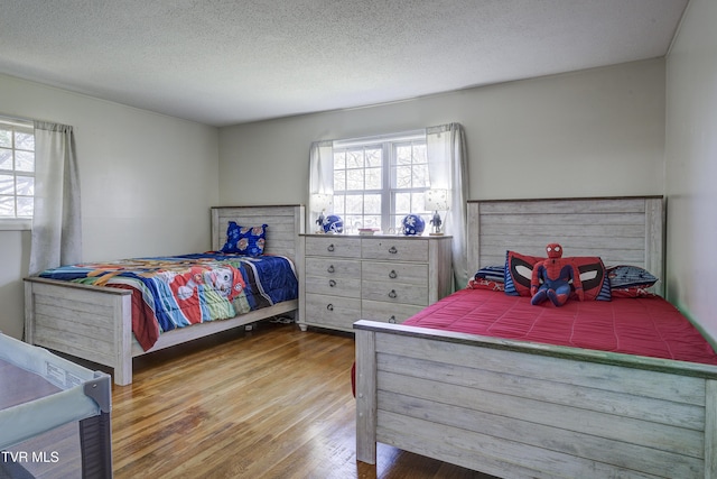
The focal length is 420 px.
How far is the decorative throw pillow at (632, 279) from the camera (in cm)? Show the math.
Opposite edges: (608, 279), (658, 279)
True span ≈ 32.5 cm
Span in pixels = 658 - 608 = 50 px
Distance = focal length * true span / span in pixels = 420 * 32.5 / 50 = 273.0 cm
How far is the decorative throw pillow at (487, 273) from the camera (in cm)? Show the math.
Opposite edges: (474, 275), (504, 279)
True span ≈ 22.8 cm
Span in pixels = sqrt((504 - 474)^2 + (279 - 275)^2) = 30 px
Distance = focal length * true span / span in pixels = 420 * 22.8 / 30 = 319.2 cm
